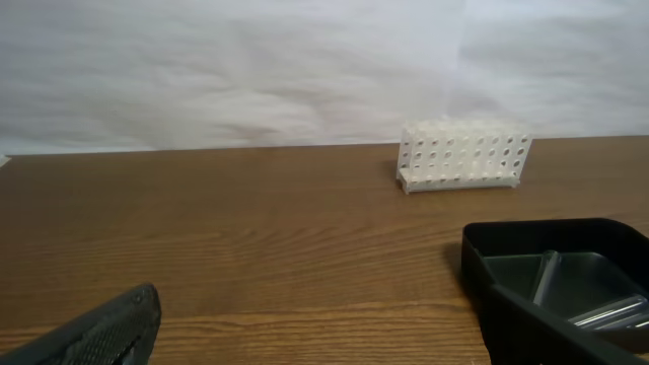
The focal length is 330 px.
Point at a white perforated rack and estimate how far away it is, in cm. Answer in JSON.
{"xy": [458, 153], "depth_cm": 46.2}
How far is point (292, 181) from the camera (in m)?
0.51
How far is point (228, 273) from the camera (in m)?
0.34
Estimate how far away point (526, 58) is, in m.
0.59
